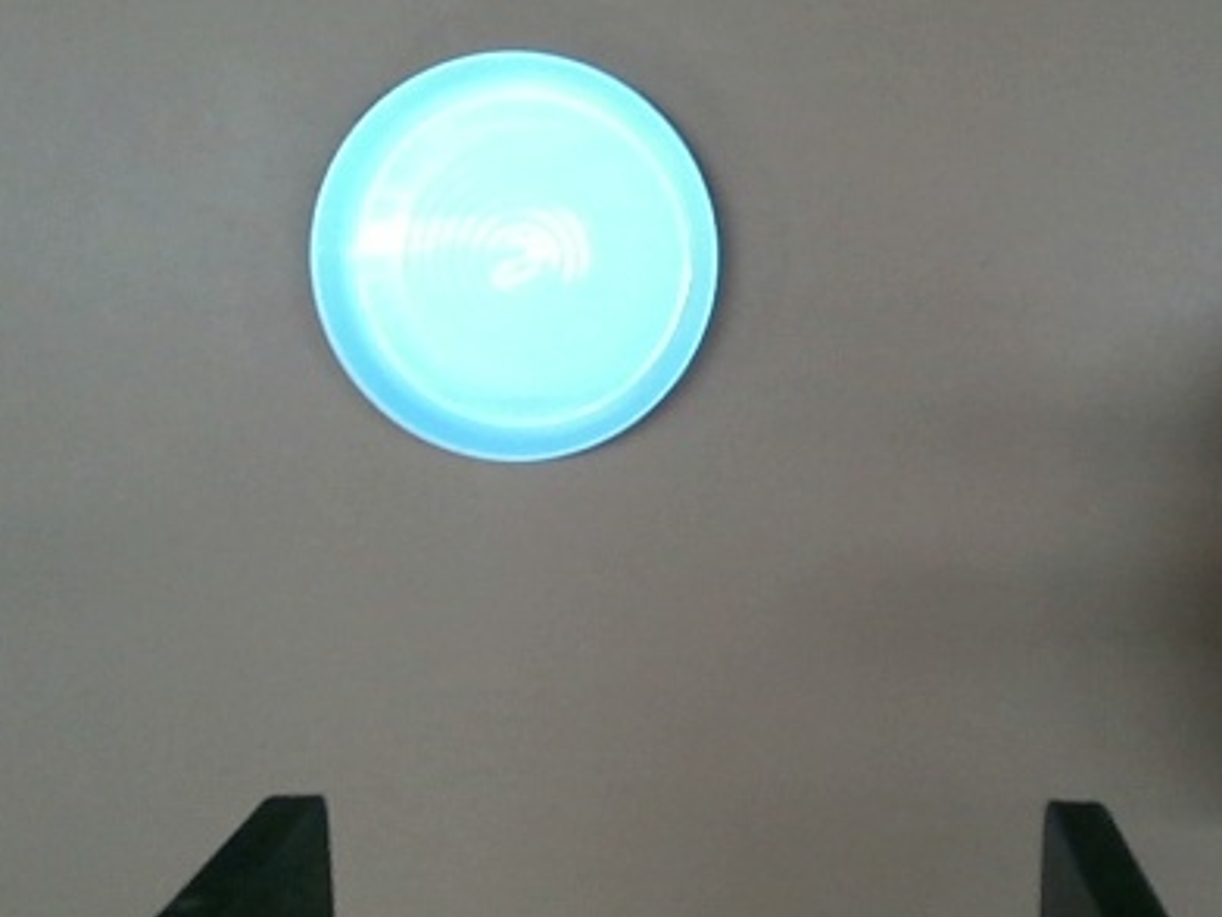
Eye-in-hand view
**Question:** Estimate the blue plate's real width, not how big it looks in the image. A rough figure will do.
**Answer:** It measures about 19 cm.

